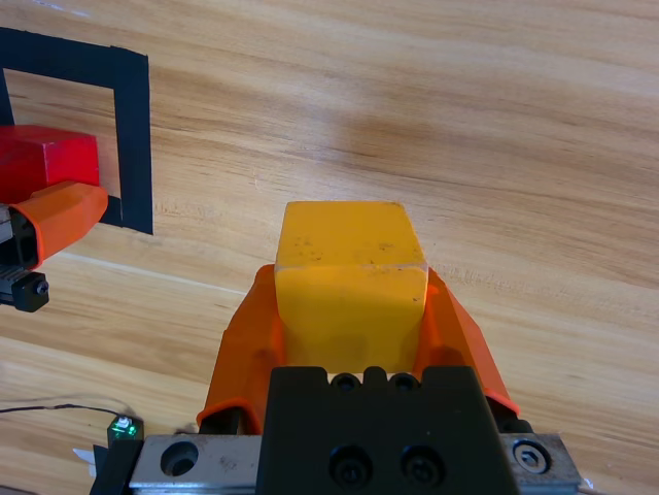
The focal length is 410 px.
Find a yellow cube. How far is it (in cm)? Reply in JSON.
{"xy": [351, 270], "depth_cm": 11.0}
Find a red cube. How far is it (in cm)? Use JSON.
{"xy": [39, 157], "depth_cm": 19.2}
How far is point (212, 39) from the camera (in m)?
0.20
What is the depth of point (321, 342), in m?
0.12
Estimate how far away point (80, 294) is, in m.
0.28
